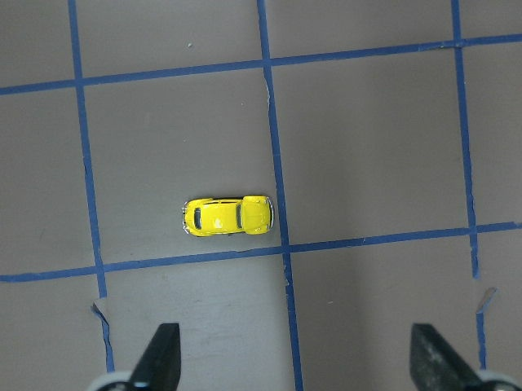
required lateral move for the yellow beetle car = left
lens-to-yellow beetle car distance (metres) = 0.465
